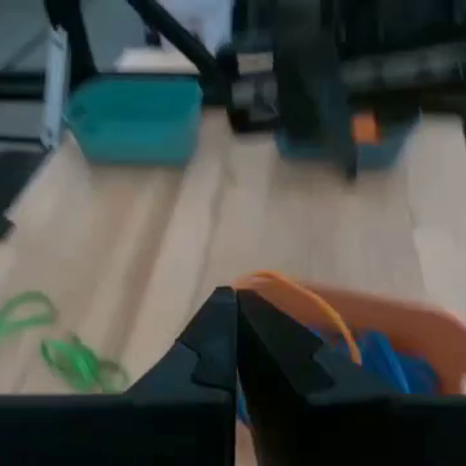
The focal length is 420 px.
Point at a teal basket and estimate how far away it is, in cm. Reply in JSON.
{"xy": [133, 115], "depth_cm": 55.2}
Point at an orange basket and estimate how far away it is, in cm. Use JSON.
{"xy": [430, 335], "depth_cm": 27.6}
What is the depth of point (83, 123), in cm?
52.1
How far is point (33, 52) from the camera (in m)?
2.798
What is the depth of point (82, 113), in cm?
52.1
